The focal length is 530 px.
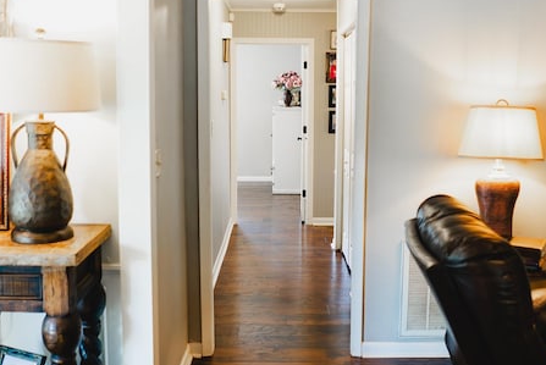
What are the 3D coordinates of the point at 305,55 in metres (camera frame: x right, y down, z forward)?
(0.38, -1.48, 6.12)

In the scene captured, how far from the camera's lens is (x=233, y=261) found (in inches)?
189

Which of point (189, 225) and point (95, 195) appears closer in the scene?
point (95, 195)

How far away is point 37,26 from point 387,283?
2220mm

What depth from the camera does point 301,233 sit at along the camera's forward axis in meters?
5.82

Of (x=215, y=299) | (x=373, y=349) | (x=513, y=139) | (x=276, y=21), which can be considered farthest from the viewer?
(x=276, y=21)

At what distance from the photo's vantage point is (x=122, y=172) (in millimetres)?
2022

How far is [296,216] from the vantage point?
6.65 meters

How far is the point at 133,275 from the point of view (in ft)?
6.86

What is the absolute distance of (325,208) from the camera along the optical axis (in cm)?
625

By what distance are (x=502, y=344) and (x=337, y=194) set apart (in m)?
3.67

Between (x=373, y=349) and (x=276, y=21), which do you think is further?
(x=276, y=21)

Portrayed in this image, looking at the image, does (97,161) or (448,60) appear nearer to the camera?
(97,161)

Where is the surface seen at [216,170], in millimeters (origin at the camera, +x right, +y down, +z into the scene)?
(-460, -102, 4363)

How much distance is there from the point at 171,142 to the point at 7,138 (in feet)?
2.40

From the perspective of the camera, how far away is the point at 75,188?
7.22 ft

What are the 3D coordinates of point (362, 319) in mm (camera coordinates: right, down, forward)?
(514, 787, 3076)

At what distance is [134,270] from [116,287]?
0.27m

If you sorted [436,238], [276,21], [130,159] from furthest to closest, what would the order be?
[276,21] → [130,159] → [436,238]

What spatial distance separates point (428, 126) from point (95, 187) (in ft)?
5.87

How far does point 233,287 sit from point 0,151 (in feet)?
7.97

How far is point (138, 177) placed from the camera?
6.63ft

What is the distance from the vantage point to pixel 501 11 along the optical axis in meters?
2.86
